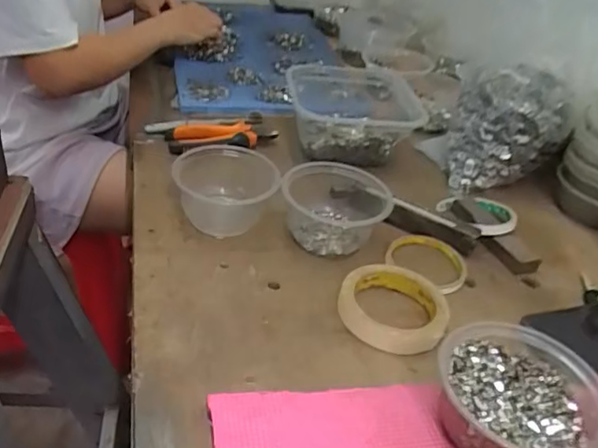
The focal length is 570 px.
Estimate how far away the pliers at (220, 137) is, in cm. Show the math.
Edges: (165, 140), (277, 131)
Real size parallel to the image plane ≈ 15.3 cm
Size in the image = √((277 - 165)² + (140 - 131)²) = 112 px
Depth = focal length · real size / size in the image = 570 · 15.3 / 112 = 77.9 cm
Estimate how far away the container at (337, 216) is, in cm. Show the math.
Edges: (286, 207), (393, 207)
Real size parallel to the image plane ≈ 11.8 cm
Size in the image = 393 - 286 = 107 px
Depth = focal length · real size / size in the image = 570 · 11.8 / 107 = 62.9 cm
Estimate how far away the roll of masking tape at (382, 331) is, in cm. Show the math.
Edges: (337, 309), (449, 309)
Real size parallel to the image plane ≈ 10.6 cm
Size in the image = 449 - 337 = 112 px
Depth = focal length · real size / size in the image = 570 · 10.6 / 112 = 53.9 cm
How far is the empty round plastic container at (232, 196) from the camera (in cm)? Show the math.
Edges: (171, 177), (281, 177)
Real size parallel to the image plane ≈ 12.3 cm
Size in the image = 281 - 171 = 110 px
Depth = focal length · real size / size in the image = 570 · 12.3 / 110 = 63.7 cm
